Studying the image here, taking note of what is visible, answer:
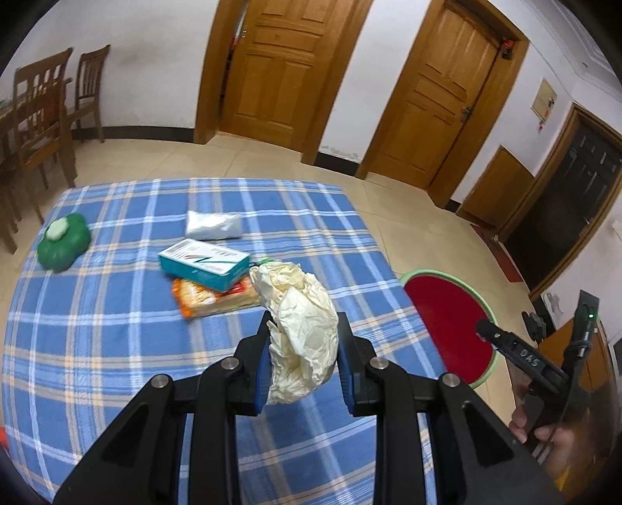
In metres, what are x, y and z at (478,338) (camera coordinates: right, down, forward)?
(0.340, 0.164, 0.369)

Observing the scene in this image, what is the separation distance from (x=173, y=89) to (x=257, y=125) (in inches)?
31.06

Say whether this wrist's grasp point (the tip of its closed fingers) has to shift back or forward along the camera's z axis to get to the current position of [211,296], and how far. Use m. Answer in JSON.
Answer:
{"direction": "forward", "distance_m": 0.081}

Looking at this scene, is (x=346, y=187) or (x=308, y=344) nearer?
(x=308, y=344)

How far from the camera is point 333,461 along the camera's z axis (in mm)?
153

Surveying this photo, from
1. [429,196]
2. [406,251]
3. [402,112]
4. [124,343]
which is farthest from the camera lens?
[429,196]

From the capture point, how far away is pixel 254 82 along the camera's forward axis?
59.29 inches

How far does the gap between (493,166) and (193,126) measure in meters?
2.648

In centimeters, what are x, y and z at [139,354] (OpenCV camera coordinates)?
(-15.8, 9.2, 16.9)

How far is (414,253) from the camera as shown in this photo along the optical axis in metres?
1.388

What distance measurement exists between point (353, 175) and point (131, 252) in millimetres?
1829

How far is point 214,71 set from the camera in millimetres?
1232

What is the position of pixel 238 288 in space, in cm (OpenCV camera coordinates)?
(-6.9, 3.1, 22.9)

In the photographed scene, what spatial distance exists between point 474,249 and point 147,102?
2.988m

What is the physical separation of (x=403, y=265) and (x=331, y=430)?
1211mm

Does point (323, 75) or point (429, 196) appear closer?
point (323, 75)

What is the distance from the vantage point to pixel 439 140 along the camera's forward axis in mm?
1793

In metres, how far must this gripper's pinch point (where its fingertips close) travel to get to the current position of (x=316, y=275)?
0.165

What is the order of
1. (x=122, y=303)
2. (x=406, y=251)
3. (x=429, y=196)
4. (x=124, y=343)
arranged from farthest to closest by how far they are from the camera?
(x=429, y=196)
(x=406, y=251)
(x=122, y=303)
(x=124, y=343)

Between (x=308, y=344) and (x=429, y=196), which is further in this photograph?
(x=429, y=196)

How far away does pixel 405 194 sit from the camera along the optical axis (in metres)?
1.947

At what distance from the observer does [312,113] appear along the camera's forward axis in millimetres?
1640

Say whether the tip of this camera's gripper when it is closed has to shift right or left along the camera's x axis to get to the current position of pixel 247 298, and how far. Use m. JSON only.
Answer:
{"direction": "left", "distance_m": 0.062}

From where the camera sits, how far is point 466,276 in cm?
140.6

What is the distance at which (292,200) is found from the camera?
39.3 centimetres

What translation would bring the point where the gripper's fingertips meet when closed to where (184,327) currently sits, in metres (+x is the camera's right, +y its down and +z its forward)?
(-0.120, 0.034, 0.074)

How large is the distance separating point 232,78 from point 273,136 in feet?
2.114
